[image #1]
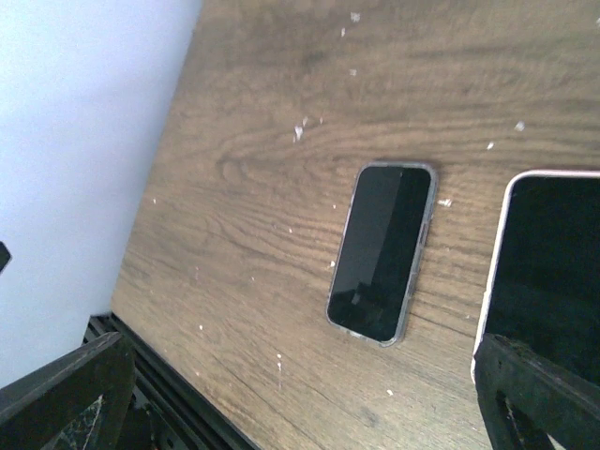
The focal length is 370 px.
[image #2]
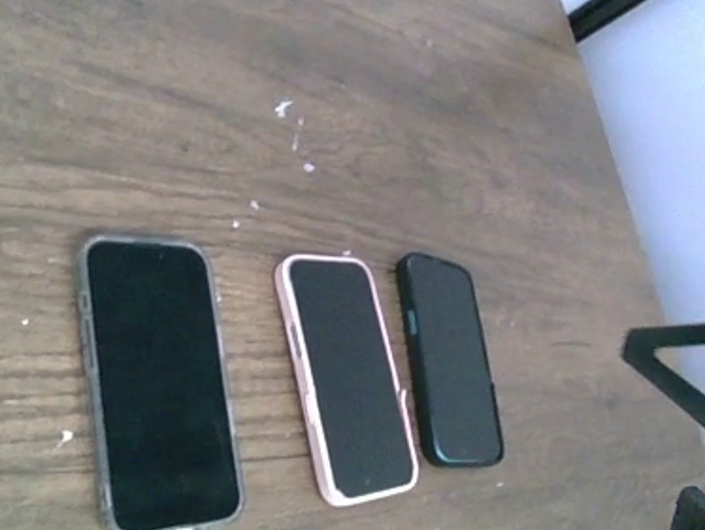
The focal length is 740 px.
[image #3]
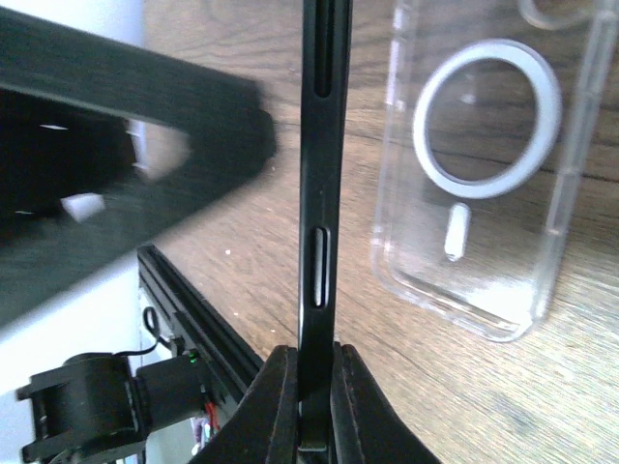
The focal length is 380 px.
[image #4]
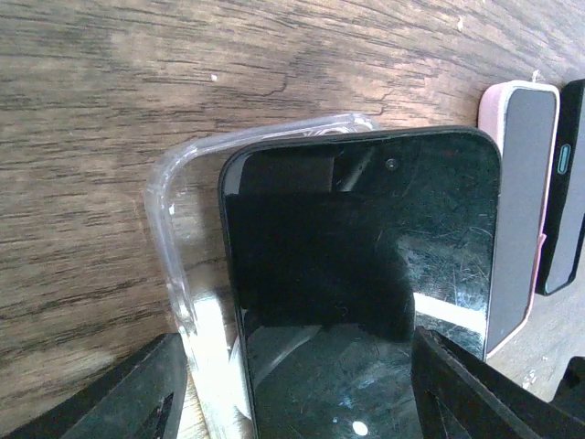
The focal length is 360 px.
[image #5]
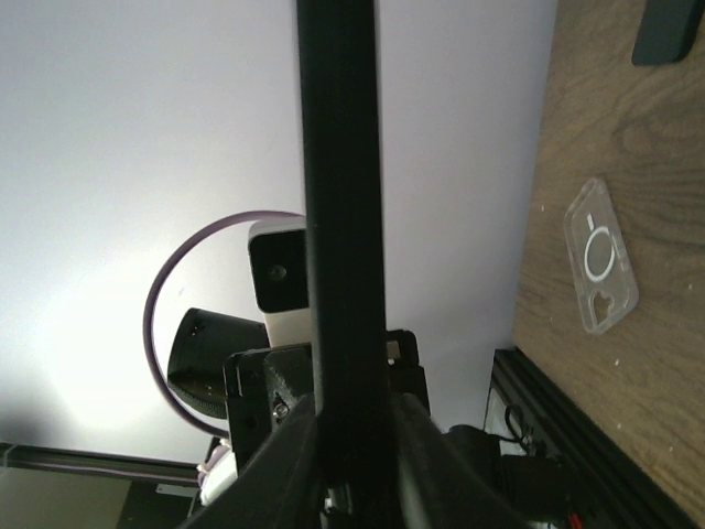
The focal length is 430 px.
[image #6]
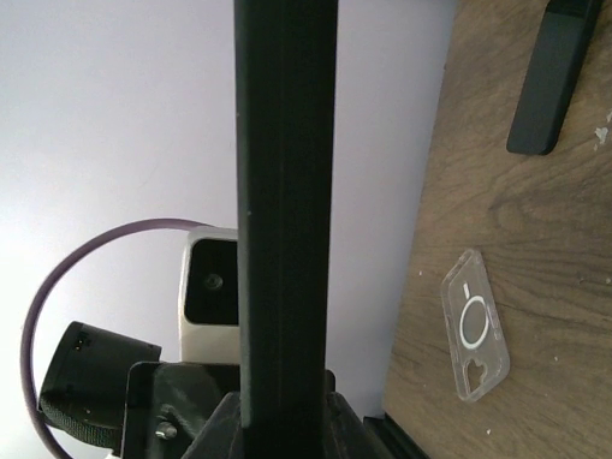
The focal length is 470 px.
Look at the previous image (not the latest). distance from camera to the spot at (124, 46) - 66 centimeters
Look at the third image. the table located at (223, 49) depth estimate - 30 centimeters
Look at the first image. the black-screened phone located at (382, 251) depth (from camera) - 31 centimeters
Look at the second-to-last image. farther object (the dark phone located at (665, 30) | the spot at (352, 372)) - the dark phone located at (665, 30)
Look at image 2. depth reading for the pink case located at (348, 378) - 45 centimeters
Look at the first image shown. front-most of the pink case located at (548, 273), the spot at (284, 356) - the pink case located at (548, 273)
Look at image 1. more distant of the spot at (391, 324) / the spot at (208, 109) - the spot at (208, 109)
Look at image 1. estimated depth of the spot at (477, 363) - 9 centimeters
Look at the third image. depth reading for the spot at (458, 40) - 14 centimeters
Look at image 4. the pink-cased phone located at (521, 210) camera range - 20 centimeters
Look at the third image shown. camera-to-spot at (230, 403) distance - 33 centimeters
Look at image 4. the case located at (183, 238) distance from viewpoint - 9 centimeters
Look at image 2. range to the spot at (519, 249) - 66 centimeters
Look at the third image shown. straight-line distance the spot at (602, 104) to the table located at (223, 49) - 27 centimeters
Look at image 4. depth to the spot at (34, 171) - 7 centimeters
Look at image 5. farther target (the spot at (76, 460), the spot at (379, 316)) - the spot at (76, 460)
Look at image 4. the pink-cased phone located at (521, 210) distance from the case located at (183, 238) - 19 centimeters
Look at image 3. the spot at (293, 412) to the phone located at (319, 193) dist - 4 centimeters
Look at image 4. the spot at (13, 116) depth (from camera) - 7 centimeters
